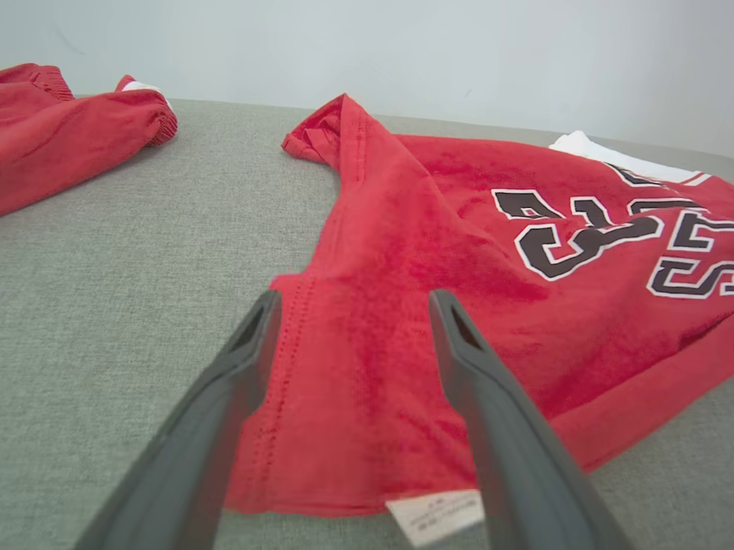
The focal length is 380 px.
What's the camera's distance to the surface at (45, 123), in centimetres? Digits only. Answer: 18.6
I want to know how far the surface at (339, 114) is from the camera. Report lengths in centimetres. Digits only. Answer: 26.4
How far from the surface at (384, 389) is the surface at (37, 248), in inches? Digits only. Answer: 7.1
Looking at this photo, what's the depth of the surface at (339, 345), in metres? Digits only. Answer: 0.142
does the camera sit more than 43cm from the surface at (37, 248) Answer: No
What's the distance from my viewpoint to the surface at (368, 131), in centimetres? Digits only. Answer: 24.0
